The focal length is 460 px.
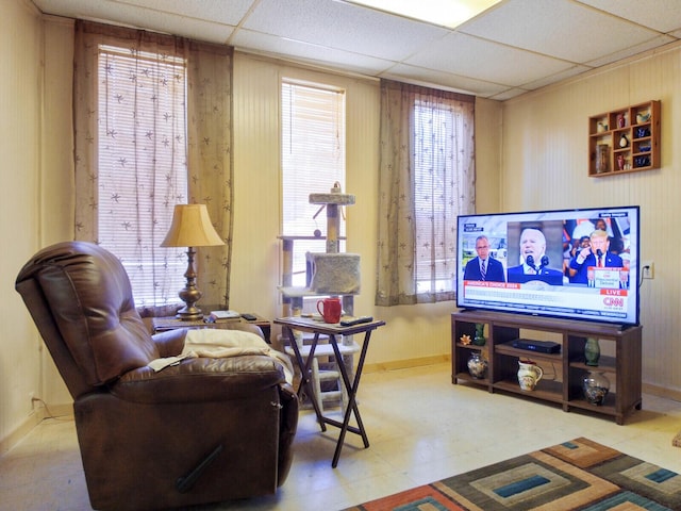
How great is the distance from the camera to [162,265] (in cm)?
309

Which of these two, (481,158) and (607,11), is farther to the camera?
(481,158)

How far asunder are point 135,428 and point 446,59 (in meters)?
3.20

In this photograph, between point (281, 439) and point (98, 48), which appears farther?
point (98, 48)

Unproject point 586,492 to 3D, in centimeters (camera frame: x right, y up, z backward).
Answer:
(108, -104, -201)

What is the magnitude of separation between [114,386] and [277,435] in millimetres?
640

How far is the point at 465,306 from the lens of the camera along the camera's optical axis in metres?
3.63

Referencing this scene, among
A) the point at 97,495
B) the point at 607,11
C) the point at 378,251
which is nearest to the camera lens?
the point at 97,495

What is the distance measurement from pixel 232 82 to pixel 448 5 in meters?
1.56

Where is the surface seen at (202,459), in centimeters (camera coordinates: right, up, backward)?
(-53, -78, -175)

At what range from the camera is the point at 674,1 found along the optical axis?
2.62m

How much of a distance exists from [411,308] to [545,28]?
2.36 m

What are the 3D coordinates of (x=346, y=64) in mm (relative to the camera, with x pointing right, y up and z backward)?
(46, 1508, -3629)

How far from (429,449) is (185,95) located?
2.72 m

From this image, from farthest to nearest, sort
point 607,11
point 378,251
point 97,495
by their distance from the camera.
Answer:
point 378,251 > point 607,11 > point 97,495

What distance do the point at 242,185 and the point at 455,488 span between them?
241 centimetres

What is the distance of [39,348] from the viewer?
2859 mm

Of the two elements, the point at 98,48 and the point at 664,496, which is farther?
the point at 98,48

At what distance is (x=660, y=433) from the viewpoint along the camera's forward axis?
2646 millimetres

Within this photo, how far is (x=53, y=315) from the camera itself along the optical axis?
5.34ft

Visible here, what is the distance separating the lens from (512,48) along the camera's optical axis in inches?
130

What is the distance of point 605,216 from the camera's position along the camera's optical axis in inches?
115

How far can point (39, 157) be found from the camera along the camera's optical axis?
284 centimetres
